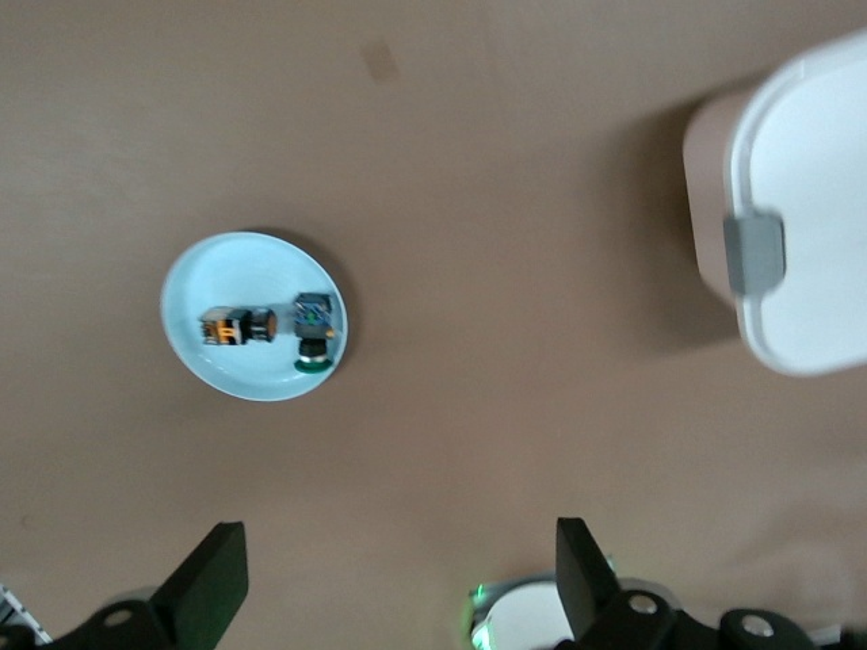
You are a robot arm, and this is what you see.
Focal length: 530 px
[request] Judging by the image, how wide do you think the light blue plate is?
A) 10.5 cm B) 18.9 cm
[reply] B
